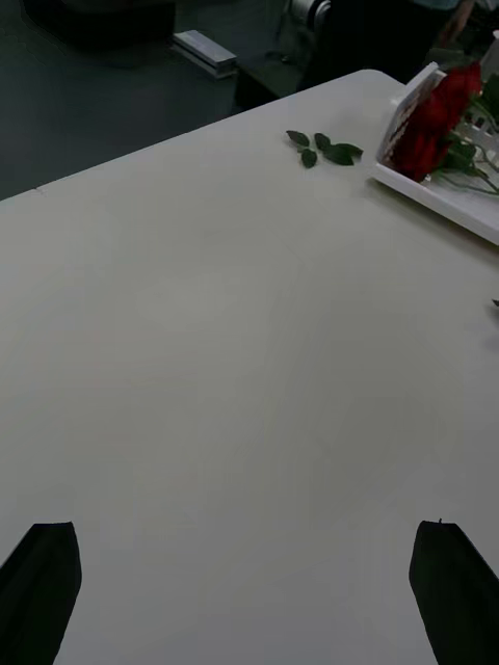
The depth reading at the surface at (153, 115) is 2.078 metres.
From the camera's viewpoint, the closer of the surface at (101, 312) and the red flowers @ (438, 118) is the surface at (101, 312).
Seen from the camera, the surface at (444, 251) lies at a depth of 0.614 metres.
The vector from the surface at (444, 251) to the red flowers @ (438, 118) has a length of 0.218 metres.
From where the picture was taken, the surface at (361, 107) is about 0.842 metres away.
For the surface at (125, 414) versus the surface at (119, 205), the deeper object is the surface at (119, 205).
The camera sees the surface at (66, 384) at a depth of 0.371 metres.
